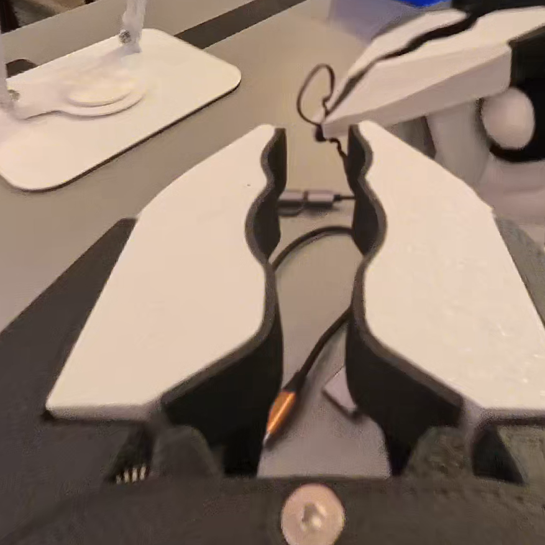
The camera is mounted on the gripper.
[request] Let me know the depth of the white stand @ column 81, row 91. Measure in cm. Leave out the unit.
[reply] 43.5
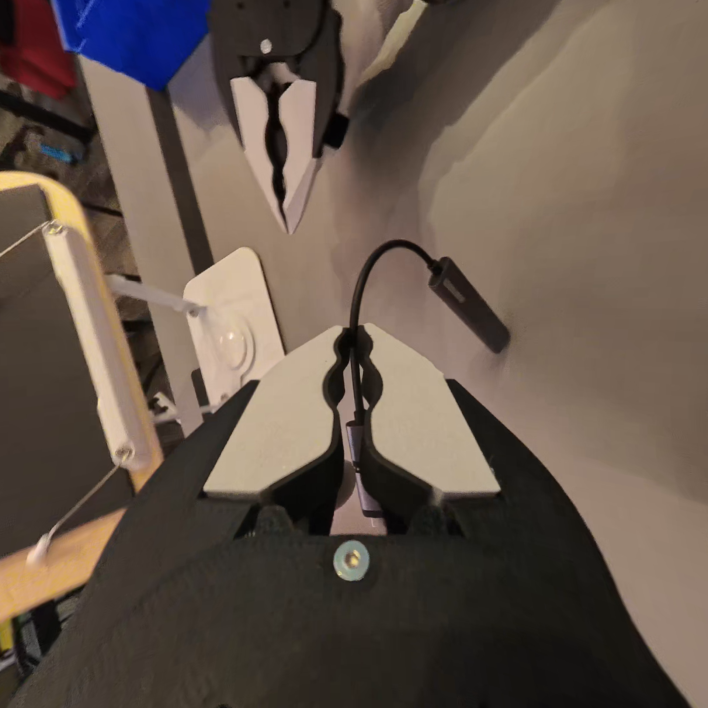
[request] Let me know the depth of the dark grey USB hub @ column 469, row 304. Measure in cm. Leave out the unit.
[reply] 18.3
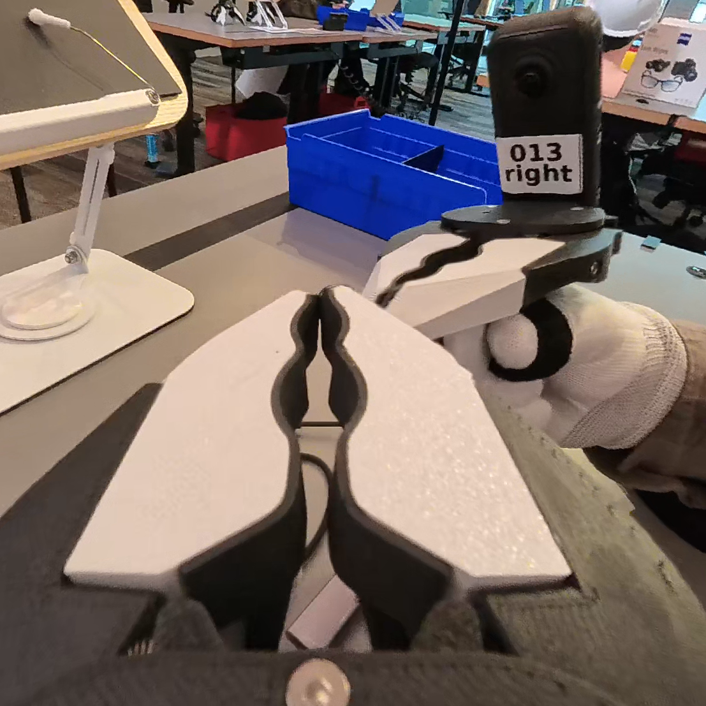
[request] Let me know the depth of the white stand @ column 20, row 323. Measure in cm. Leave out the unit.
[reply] 40.4
